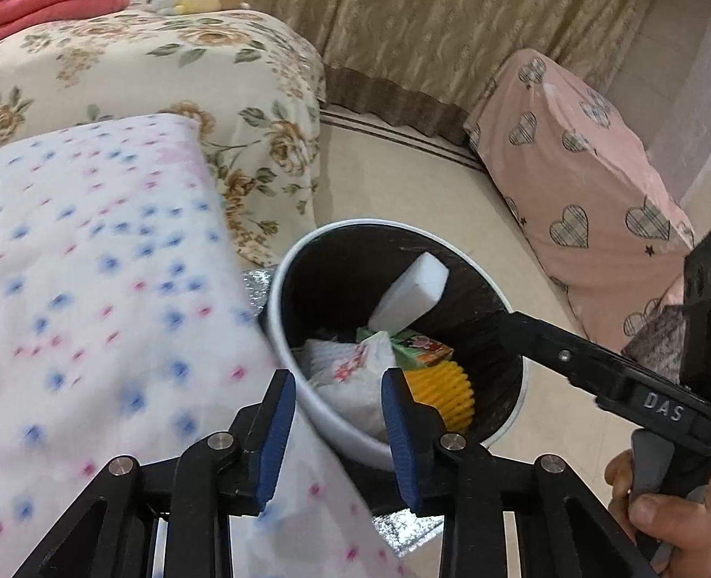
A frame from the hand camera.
**Question:** Give an estimate of the distance between the point at 44,331 and the point at 419,384. (in meters) Just the number.
**Answer:** 0.237

**Question:** Give an estimate of the distance between the point at 407,101 and the point at 385,340. (in meters) Just the number.
**Answer:** 1.925

**Question:** Give an estimate of the distance between the point at 270,488 and the point at 49,332. (in meters) Just the number.
**Answer:** 0.141

**Question:** What's the depth to the point at 270,488, in meters? Just the number.
**Answer:** 0.074

**Question:** How far does the camera sit from the point at 419,384, in meters? Just the number.
**Answer:** 0.234

